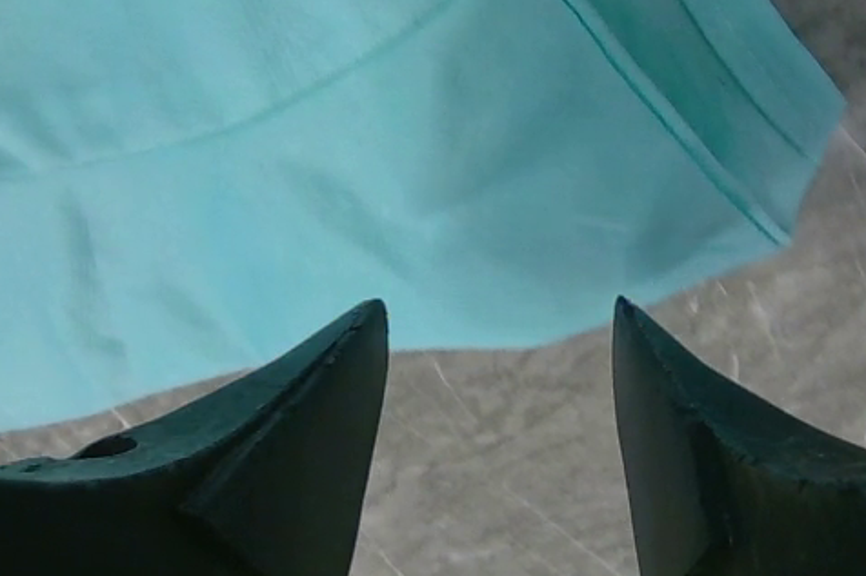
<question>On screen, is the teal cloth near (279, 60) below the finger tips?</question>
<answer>no</answer>
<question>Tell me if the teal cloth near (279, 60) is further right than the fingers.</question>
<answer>no</answer>
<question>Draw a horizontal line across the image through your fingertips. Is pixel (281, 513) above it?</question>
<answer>no</answer>
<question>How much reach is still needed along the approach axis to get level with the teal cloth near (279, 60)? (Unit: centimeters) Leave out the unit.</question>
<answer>4.8</answer>
